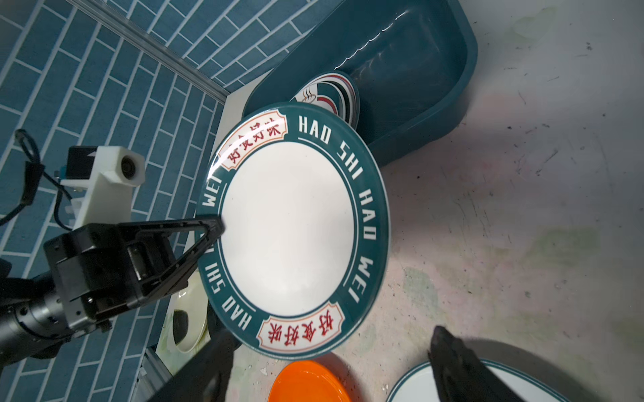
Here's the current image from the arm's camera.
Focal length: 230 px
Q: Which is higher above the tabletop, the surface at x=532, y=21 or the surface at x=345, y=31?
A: It's the surface at x=345, y=31.
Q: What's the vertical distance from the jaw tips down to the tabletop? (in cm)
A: The tips are 17.8cm up.
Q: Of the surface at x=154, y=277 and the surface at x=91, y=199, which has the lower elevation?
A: The surface at x=154, y=277 is lower.
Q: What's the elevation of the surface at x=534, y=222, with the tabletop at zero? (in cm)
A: Its height is 0.0cm.
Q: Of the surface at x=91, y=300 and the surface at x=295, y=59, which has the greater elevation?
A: It's the surface at x=91, y=300.
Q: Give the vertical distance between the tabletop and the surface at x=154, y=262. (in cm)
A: It's 19.6cm up.
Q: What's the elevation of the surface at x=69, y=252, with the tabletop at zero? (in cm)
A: Its height is 24.4cm.
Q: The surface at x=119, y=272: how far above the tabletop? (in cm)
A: Its height is 21.6cm.
